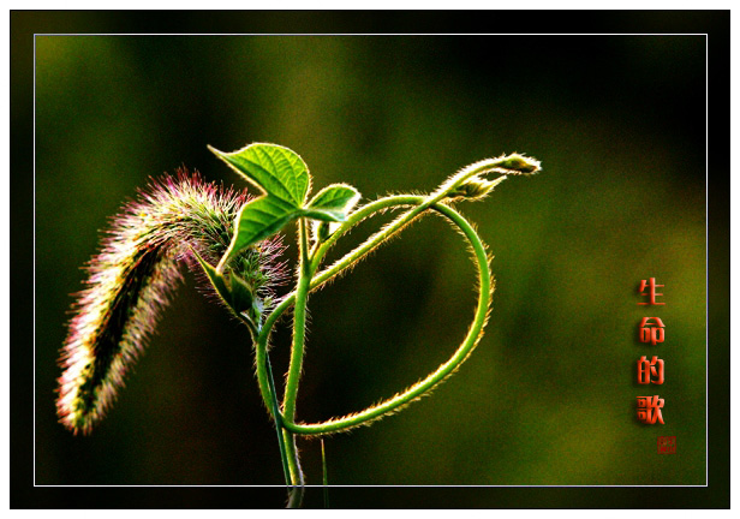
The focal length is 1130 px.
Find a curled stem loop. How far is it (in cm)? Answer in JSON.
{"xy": [346, 263], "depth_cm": 19.4}
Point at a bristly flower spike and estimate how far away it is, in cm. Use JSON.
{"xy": [148, 284], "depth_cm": 20.3}
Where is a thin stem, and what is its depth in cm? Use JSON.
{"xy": [297, 353], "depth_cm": 18.7}
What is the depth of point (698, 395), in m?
0.297
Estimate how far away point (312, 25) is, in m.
0.272
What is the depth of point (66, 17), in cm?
27.3
